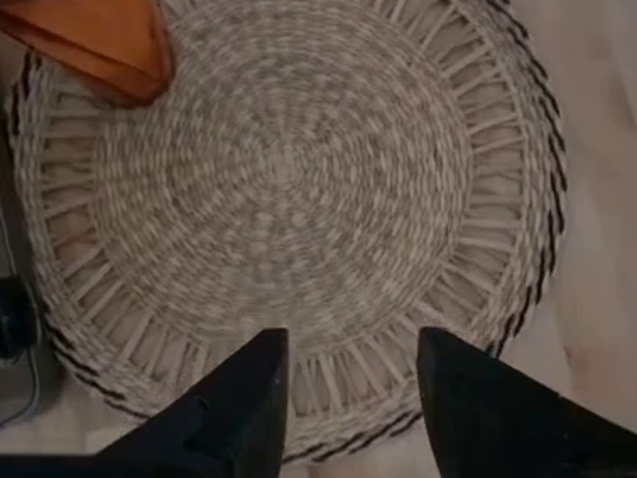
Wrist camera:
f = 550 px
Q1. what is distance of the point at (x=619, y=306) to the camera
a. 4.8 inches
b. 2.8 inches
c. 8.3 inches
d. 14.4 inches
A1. d

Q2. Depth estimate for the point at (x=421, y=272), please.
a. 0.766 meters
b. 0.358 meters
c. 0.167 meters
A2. b

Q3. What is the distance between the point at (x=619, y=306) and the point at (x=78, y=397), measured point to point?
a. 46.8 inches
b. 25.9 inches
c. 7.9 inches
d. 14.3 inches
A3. d

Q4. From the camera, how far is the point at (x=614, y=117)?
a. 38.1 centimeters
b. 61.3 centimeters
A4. a

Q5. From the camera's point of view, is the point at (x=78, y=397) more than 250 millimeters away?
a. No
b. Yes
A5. b

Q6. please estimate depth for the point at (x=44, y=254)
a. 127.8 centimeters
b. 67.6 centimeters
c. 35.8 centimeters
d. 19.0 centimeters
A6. c

